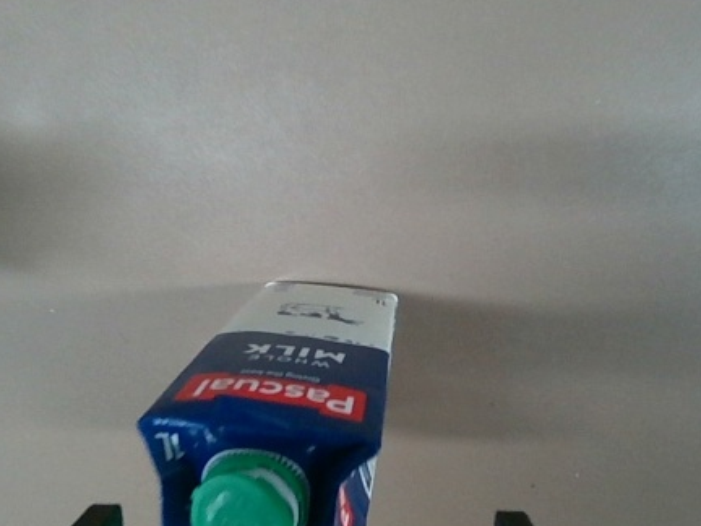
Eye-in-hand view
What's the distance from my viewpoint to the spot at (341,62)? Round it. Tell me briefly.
Approximately 33 cm.

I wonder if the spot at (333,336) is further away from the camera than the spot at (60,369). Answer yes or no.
no

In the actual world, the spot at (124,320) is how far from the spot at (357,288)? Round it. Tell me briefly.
Best guess: 14 cm.

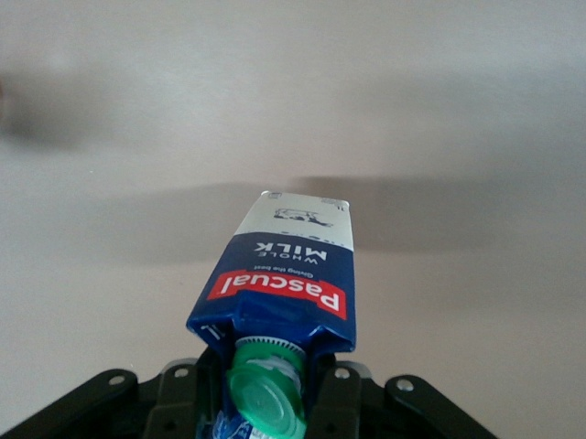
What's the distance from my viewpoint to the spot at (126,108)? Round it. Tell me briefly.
Approximately 36 cm.

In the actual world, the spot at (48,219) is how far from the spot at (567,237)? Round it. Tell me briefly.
Best guess: 58 cm.

